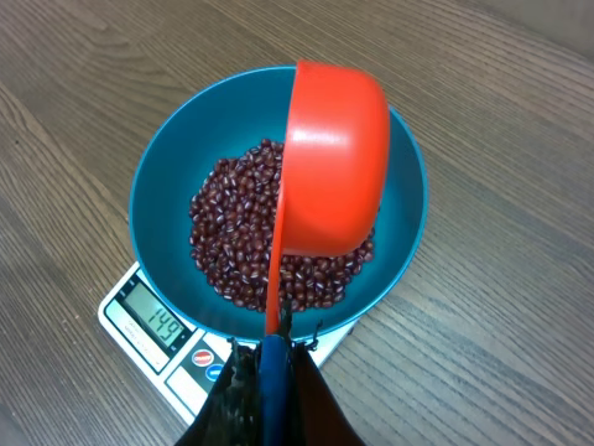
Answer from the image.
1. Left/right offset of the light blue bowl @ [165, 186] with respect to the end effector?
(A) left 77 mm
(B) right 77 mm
(A) left 77 mm
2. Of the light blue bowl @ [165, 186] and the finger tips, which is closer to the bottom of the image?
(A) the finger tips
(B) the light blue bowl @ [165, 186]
(A) the finger tips
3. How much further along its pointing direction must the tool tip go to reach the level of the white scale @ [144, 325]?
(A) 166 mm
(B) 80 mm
(A) 166 mm
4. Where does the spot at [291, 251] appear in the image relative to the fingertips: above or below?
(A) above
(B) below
(A) above
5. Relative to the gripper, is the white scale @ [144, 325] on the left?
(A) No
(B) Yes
(B) Yes
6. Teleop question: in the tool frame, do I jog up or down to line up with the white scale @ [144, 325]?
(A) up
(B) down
(B) down
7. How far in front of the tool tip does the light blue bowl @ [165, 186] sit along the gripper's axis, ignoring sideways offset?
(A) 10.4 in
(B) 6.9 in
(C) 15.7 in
(B) 6.9 in
